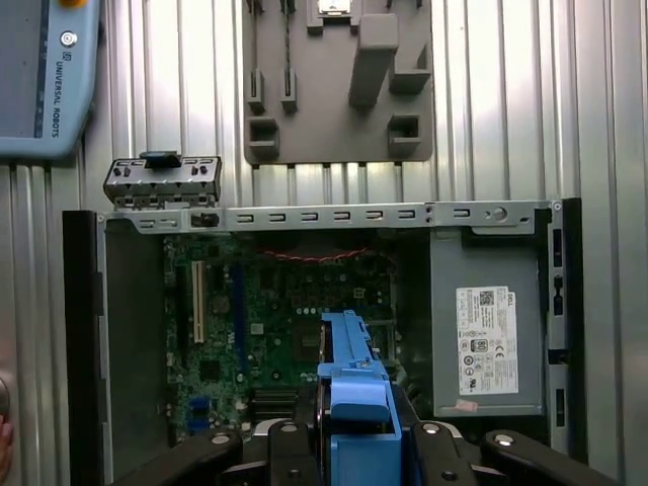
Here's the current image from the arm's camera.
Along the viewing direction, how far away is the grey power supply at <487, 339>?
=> 28.6 centimeters.
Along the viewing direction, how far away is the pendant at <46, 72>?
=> 41.6 centimeters.
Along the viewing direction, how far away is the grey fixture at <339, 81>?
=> 44.0 centimeters.
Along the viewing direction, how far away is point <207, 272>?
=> 42.5 centimeters.
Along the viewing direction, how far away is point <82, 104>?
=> 41.7 centimeters.
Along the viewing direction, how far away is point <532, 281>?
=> 28.5 centimeters.
